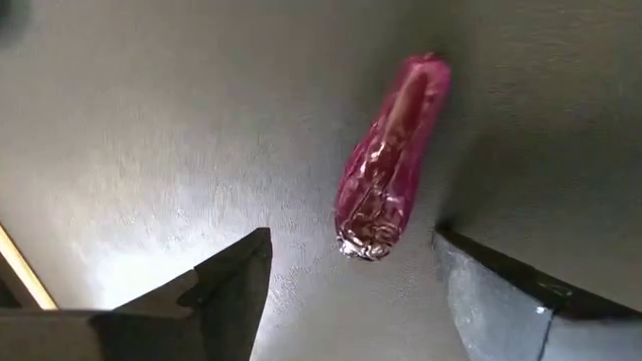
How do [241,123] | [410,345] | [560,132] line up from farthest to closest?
1. [410,345]
2. [241,123]
3. [560,132]

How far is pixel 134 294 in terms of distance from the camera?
0.528 ft

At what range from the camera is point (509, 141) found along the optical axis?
3.29 inches

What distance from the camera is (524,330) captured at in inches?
2.53

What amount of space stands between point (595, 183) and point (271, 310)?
0.406 ft

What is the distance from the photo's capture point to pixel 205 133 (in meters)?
0.105

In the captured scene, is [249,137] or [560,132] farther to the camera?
[249,137]

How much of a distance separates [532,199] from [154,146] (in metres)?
0.120

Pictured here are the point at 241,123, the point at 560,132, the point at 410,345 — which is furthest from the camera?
the point at 410,345

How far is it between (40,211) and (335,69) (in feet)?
0.494

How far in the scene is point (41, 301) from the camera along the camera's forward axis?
0.186 meters

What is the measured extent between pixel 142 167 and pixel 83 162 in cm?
2.7

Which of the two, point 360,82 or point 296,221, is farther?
point 296,221

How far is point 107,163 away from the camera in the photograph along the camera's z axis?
0.403 ft

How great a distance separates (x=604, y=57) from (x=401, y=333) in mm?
109

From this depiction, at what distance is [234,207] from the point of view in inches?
4.65

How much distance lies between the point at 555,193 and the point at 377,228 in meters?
0.049

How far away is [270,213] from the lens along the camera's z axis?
0.115 metres

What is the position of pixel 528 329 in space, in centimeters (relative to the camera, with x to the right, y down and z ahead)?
(4.1, 2.9, 6.3)

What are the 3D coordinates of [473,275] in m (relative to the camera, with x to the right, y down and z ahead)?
(0.038, 0.024, 0.081)

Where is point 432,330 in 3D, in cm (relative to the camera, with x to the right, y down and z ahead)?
(4.3, 5.7, 12.4)

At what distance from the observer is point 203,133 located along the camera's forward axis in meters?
0.106
